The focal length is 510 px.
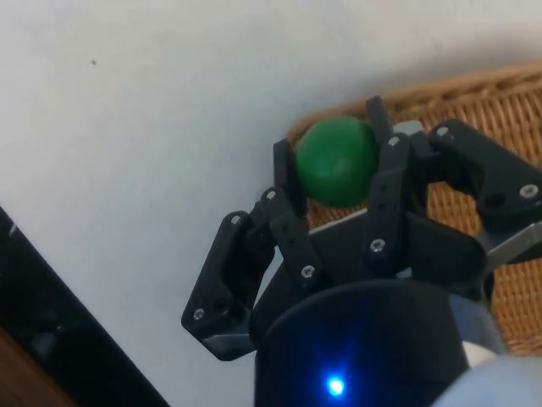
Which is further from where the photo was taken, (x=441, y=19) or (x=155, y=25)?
(x=155, y=25)

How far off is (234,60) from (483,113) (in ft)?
0.54

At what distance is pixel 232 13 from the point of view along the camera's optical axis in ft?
1.08

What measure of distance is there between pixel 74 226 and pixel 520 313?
39.3 centimetres

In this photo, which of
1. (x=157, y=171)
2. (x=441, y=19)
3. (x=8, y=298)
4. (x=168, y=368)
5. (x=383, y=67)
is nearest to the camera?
(x=441, y=19)

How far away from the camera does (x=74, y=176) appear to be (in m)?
0.44

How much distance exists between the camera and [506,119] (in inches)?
12.80

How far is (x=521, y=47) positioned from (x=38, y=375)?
1.84 metres

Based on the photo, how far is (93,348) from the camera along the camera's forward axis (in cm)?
176.8

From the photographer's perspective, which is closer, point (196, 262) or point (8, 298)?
point (196, 262)

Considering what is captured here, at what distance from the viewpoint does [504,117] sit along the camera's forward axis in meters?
0.32

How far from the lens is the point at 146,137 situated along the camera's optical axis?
0.40 m

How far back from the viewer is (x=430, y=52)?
32.0cm

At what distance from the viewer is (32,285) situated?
5.371ft

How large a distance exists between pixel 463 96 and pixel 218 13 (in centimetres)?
16.0

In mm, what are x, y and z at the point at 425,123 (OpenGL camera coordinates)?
(97, 57, -330)

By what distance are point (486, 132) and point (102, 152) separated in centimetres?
28.7

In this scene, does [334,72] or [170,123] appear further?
[170,123]

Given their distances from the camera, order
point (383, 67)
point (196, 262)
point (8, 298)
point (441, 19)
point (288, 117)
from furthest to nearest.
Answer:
point (8, 298)
point (196, 262)
point (288, 117)
point (383, 67)
point (441, 19)

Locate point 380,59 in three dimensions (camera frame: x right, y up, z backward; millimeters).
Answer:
(69, 97, -329)

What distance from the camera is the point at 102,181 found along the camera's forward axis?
1.436 feet

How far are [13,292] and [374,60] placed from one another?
1655 millimetres

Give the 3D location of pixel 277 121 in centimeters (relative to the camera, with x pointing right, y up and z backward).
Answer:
(0.3, 6.5, -37.0)
